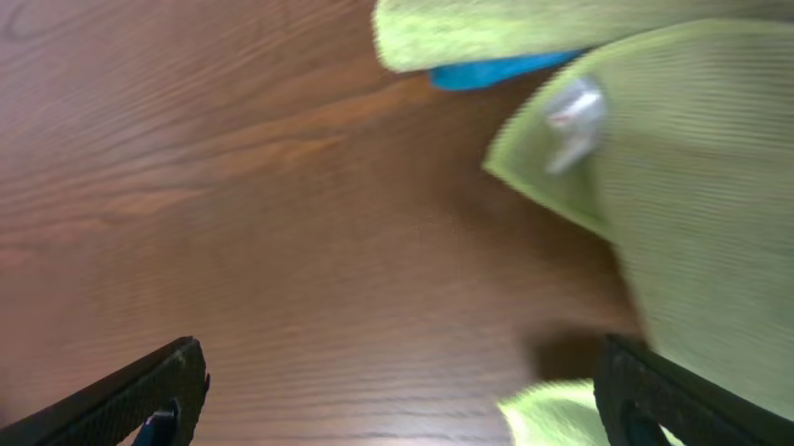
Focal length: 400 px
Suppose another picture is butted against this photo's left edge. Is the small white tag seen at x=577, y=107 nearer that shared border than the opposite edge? no
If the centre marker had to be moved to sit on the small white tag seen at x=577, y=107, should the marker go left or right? right
